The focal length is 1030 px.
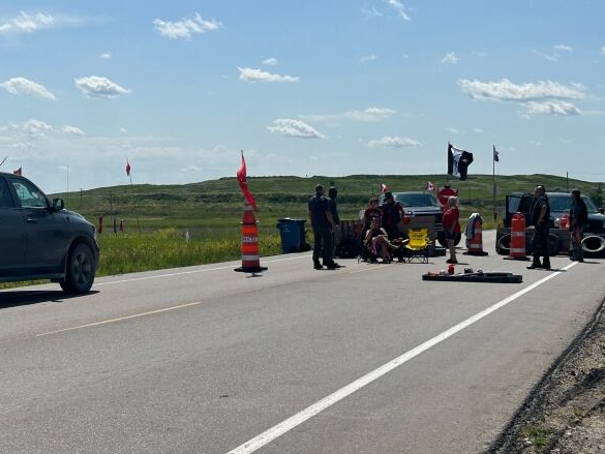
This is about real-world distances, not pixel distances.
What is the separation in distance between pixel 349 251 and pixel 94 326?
52.8 feet

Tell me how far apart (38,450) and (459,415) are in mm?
3100

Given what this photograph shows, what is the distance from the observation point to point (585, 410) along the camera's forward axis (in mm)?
8110

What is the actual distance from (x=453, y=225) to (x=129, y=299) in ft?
36.4

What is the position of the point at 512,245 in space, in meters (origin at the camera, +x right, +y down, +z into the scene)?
(5.44, 0.48, 26.70)

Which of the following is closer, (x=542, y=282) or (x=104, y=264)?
(x=542, y=282)

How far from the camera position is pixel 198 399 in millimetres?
8125

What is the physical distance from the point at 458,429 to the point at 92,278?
11.6 meters

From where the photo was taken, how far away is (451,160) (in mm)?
39751

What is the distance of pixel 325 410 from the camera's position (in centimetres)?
778

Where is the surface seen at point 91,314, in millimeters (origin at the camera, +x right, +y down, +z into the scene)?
(-2873, 1197, 13963)

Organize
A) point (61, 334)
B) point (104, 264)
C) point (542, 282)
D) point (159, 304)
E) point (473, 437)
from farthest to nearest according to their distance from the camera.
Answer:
point (104, 264)
point (542, 282)
point (159, 304)
point (61, 334)
point (473, 437)

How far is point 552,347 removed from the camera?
11.1 meters

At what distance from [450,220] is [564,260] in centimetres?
351

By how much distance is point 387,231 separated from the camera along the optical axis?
26.2 meters

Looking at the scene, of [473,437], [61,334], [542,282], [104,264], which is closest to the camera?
[473,437]

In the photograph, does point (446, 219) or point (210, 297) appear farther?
point (446, 219)

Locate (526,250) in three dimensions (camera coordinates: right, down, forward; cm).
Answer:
(615, 65, 2824)

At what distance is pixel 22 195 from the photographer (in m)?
16.5

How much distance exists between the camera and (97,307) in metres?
14.9

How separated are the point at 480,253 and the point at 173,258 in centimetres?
872

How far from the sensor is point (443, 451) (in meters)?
6.67

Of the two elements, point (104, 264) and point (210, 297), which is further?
point (104, 264)
